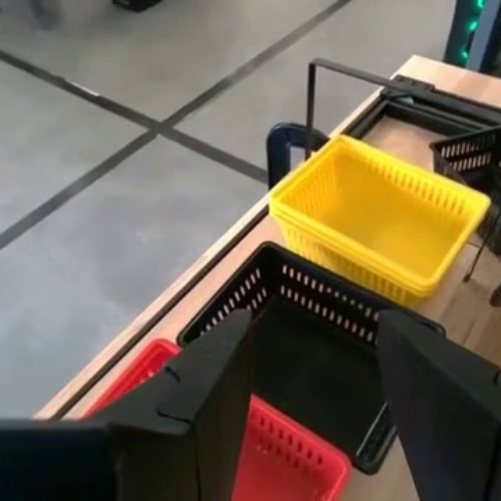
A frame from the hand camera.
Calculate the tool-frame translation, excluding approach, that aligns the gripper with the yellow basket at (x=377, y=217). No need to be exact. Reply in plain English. The sideways and vertical offset from the gripper's axis to the yellow basket at (x=377, y=217) is 0.08 m to the right and 0.06 m down.
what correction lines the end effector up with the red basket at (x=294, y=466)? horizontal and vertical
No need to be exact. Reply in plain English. I'd say 0.00 m to the left and 0.19 m down.
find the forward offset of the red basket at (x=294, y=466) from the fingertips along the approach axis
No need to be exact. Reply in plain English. Still 0.15 m.
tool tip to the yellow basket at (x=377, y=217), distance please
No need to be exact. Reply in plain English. Looks like 0.36 m.
